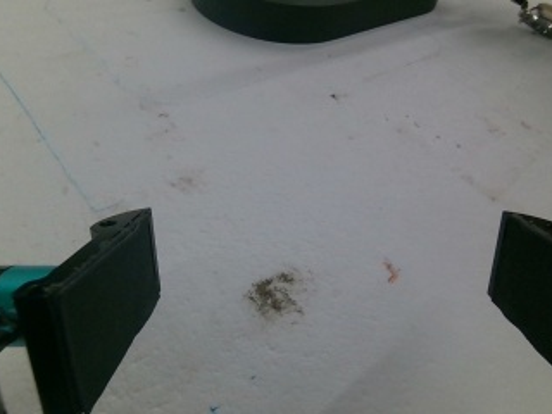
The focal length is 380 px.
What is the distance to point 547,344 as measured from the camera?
8.1cm

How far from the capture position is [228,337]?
0.143 metres

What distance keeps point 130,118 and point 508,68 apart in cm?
33.4

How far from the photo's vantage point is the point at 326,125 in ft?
0.792

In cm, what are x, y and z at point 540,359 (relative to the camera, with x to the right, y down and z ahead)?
(11.3, 6.5, 15.5)

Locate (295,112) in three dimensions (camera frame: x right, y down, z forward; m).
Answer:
(0.013, -0.061, 0.245)

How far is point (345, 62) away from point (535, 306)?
0.258m

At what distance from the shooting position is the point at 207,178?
195 mm

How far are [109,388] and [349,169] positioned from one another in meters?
0.157

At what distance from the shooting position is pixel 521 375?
0.149 meters

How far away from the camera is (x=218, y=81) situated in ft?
0.837

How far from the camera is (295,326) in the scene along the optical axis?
0.150 meters

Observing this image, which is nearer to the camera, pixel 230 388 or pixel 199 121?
pixel 230 388

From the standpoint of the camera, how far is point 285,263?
0.554ft

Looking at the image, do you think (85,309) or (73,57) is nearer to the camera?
(85,309)

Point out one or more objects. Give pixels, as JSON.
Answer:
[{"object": "tray", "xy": [318, 16]}]

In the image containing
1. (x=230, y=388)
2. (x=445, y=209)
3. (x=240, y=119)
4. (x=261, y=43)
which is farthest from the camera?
(x=261, y=43)

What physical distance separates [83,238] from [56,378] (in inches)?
4.40
